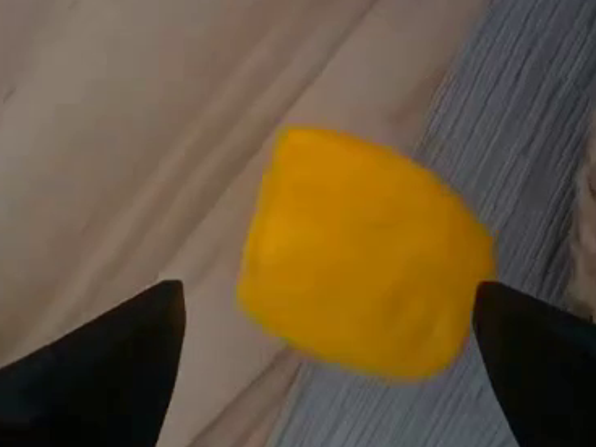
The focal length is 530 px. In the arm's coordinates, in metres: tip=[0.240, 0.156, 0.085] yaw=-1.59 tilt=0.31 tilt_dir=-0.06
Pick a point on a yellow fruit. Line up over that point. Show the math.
Yellow fruit: pixel (361, 253)
Where the gripper would land: (336, 299)
Error right in the picture ≈ 0.006 m
Error up in the picture ≈ 0.010 m
Picture right, in the arm's axes = (cos(yaw), sin(yaw)) = (cos(-1.59), sin(-1.59)) = (-0.019, -1.000)
Picture up, in the arm's axes = (-sin(yaw), cos(yaw)) = (1.000, -0.019)
Move = error right × picture right + error up × picture up = 0.006 × (-0.019, -1.000) + 0.010 × (1.000, -0.019) = (0.010, -0.006) m
Target = tip + move = (0.240, 0.156) + (0.010, -0.006) = (0.250, 0.150) m
Length of the move = √(0.010² + (-0.006)²) = 0.012 m
Lined up before the move (within 0.02 m)? 0.012 < 0.02, so yes
